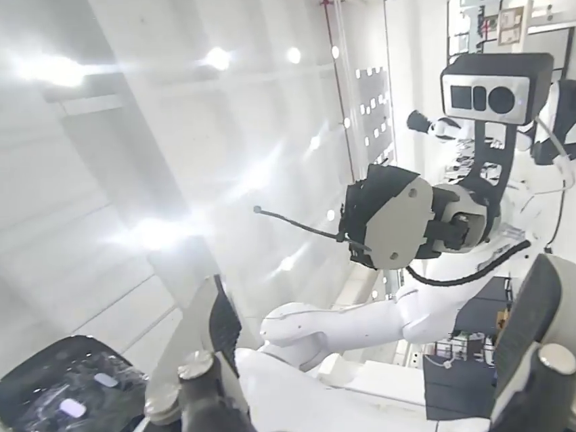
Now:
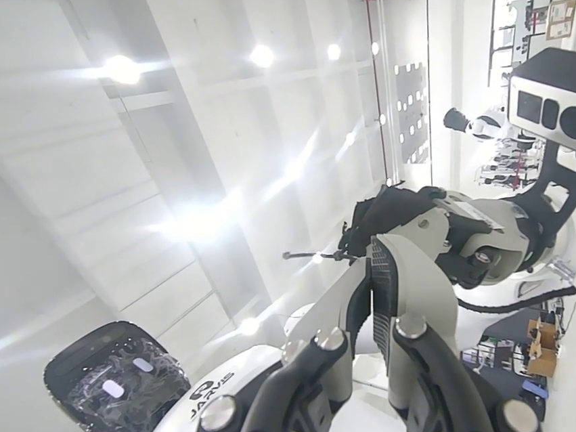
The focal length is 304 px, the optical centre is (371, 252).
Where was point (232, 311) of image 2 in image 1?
hidden
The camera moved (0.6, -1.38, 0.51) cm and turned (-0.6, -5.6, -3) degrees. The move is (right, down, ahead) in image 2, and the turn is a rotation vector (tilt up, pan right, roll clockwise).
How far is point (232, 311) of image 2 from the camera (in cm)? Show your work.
Match in image 1: hidden, so can't triangulate
Depth ≈ 419.9 cm
